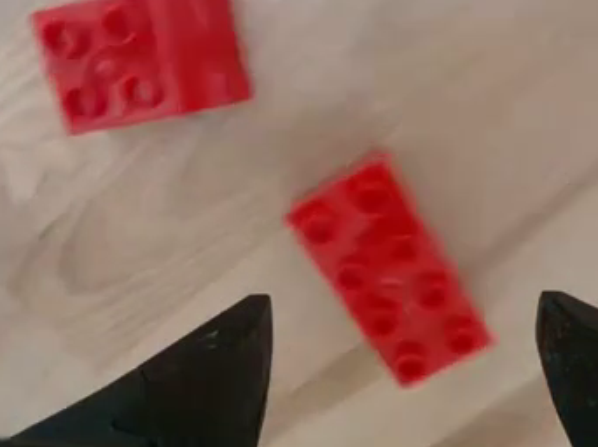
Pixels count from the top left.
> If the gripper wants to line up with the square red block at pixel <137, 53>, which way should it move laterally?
Left.
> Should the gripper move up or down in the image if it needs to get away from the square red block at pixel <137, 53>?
Down.
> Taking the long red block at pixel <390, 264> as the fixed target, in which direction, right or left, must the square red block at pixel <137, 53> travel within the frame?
Right.
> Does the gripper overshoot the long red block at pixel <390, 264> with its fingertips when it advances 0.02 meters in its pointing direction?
No.
